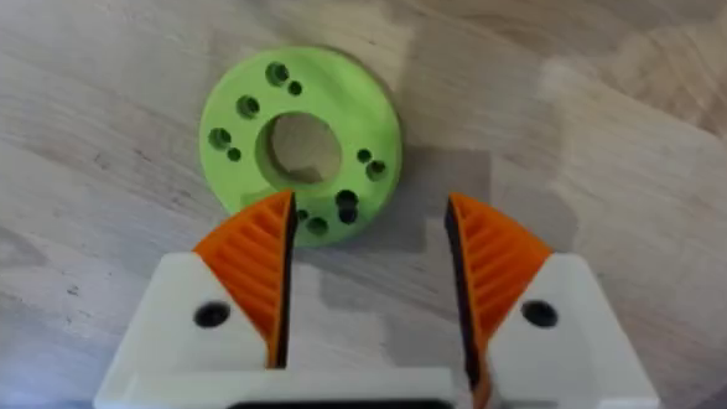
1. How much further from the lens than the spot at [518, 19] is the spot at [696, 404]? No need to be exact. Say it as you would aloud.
Six centimetres.
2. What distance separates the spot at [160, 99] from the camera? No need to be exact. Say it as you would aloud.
Twenty-two centimetres.
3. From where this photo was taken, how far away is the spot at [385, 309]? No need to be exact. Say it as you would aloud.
Twenty-five centimetres.
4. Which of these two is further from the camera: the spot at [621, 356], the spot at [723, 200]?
The spot at [723, 200].
